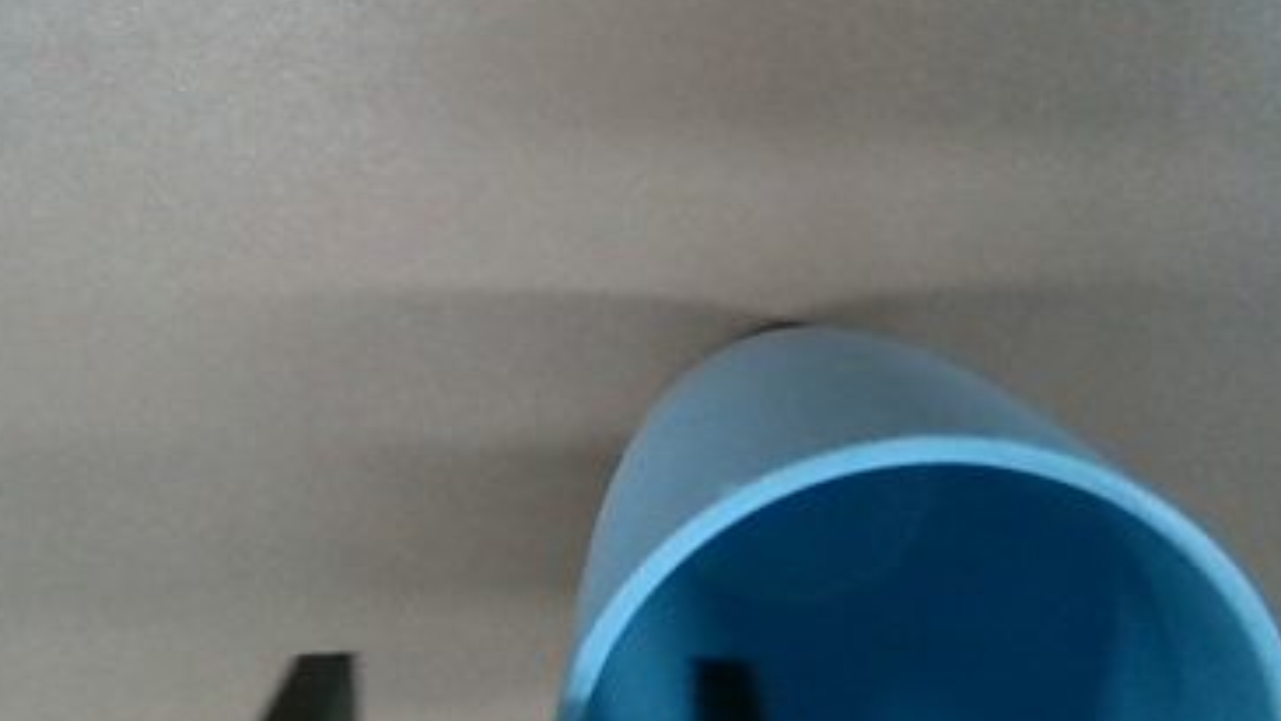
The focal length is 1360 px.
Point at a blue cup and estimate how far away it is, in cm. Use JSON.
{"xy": [1006, 652], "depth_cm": 19.5}
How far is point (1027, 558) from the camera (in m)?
0.201
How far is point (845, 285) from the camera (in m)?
0.226
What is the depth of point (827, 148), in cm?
22.3
